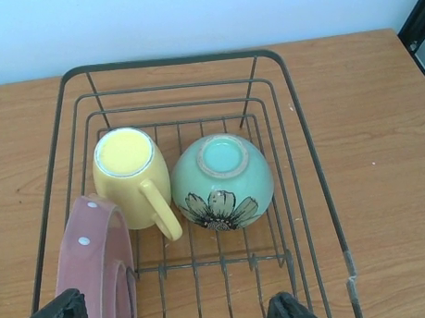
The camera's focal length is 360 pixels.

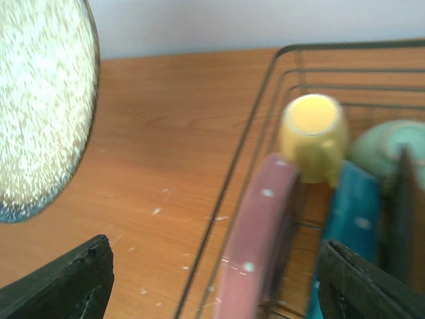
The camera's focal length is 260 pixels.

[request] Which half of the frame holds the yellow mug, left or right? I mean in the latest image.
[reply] right
